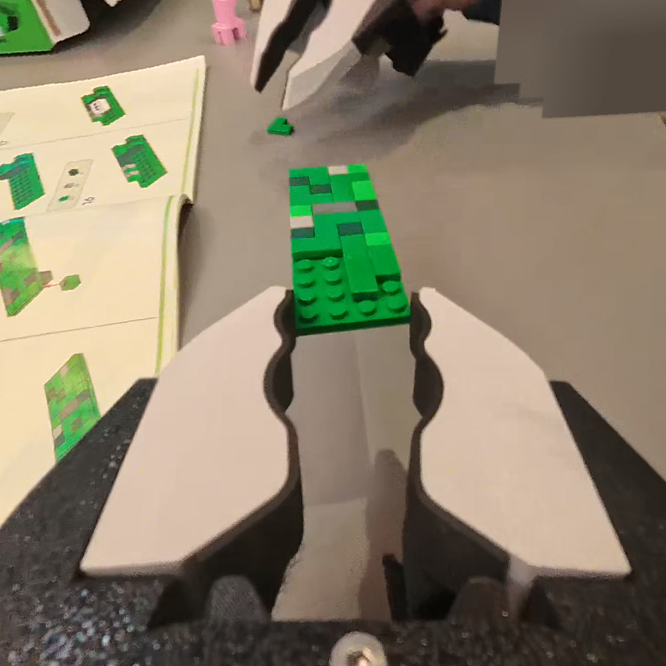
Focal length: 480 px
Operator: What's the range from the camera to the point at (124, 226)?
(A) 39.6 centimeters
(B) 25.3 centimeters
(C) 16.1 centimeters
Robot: (B) 25.3 centimeters
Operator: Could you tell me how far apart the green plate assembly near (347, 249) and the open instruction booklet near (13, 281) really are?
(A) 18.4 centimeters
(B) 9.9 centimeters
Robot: (A) 18.4 centimeters
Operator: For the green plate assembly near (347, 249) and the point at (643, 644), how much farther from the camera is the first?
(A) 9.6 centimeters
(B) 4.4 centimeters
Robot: (A) 9.6 centimeters
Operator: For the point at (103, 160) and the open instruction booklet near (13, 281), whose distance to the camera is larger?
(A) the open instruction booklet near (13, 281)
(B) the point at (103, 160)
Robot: (B) the point at (103, 160)
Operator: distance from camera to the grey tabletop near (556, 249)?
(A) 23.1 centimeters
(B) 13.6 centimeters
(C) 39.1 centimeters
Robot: (A) 23.1 centimeters
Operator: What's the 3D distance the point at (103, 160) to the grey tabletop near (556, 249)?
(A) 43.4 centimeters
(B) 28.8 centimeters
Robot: (B) 28.8 centimeters
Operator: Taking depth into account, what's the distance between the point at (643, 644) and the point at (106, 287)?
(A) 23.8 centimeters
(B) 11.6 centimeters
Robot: (A) 23.8 centimeters
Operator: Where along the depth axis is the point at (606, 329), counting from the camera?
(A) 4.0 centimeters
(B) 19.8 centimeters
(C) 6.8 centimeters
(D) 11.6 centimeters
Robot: (B) 19.8 centimeters
